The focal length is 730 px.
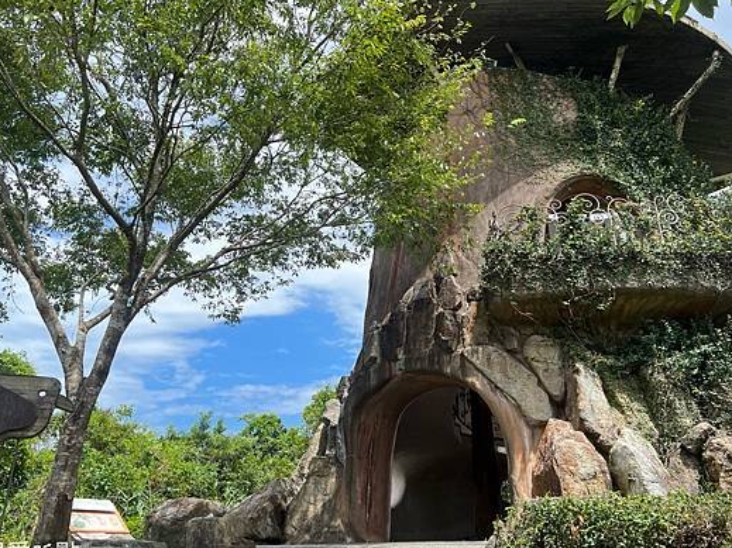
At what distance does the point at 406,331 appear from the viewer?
1171 cm

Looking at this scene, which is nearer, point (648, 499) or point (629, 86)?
point (648, 499)

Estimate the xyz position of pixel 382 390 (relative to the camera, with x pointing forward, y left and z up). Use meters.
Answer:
(12.06, -0.28, -1.92)

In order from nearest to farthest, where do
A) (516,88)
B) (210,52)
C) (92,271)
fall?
(210,52) < (92,271) < (516,88)

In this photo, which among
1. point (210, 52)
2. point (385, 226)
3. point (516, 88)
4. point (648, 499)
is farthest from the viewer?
point (516, 88)

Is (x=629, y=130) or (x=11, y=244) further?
(x=629, y=130)

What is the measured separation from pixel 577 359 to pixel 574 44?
631 cm

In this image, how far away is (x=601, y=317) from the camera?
34.9ft

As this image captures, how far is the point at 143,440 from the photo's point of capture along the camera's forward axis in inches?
867

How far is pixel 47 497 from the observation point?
6879 millimetres

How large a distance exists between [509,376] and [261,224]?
13.7 feet

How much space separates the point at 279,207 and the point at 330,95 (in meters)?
2.33

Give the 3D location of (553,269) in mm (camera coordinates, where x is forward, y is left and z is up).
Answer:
(10262, -2639, 61)

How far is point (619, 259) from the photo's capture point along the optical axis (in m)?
10.1

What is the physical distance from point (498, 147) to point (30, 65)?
7747mm

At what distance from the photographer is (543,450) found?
8737mm

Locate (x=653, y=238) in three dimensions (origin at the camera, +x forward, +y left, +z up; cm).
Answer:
(1039, -411, 50)

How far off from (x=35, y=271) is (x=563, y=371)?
7.05 m

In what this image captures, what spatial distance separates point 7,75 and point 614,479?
8118mm

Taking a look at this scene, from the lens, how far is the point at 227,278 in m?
11.4

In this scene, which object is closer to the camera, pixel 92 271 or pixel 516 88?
pixel 92 271

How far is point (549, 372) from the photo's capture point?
34.5 ft

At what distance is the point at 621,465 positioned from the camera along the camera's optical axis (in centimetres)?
842
